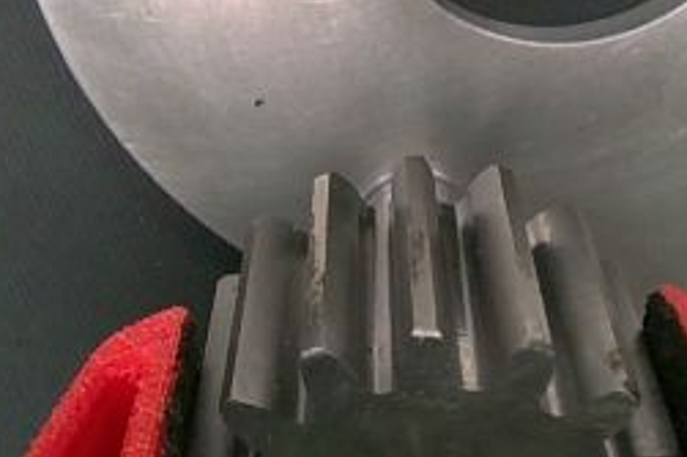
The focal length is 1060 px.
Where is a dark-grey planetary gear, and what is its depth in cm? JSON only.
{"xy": [433, 420], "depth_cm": 8.1}
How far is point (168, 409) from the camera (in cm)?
8.1
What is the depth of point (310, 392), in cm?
8.1
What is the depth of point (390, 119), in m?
0.136
